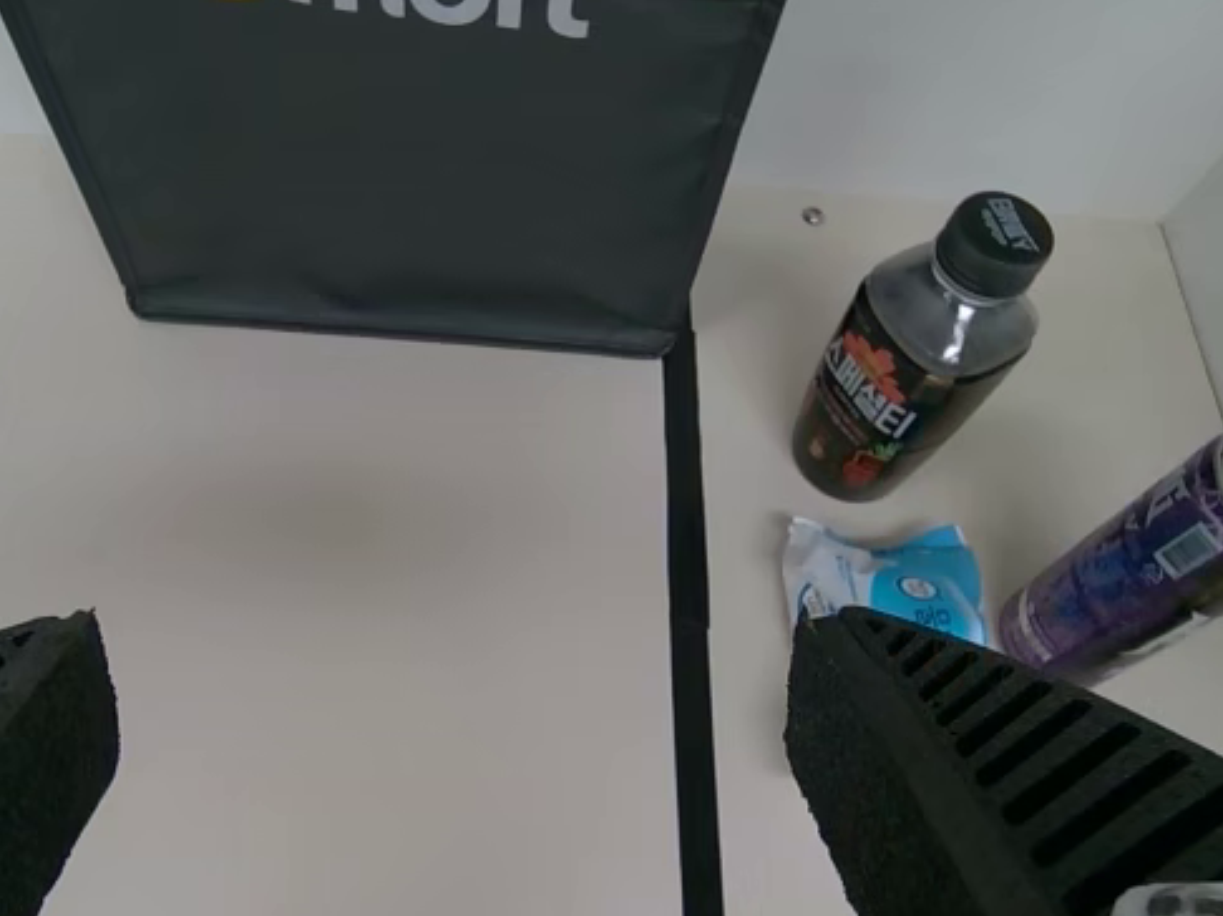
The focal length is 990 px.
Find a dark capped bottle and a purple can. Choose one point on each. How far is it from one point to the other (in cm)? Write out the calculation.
Dark capped bottle: pixel (887, 388), depth ≈ 42.6 cm
Purple can: pixel (1136, 585), depth ≈ 39.7 cm
Offset across the image ≈ 12.4 cm
Depth offset = 42.6 - 39.7 = 2.9 cm
Straight-line distance = sqrt(offset across the image^2 + depth offset^2) = sqrt(12.4^2 + 2.9^2) = 12.7 cm
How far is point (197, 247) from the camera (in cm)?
47.6
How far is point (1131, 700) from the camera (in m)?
0.477
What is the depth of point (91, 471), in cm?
48.0
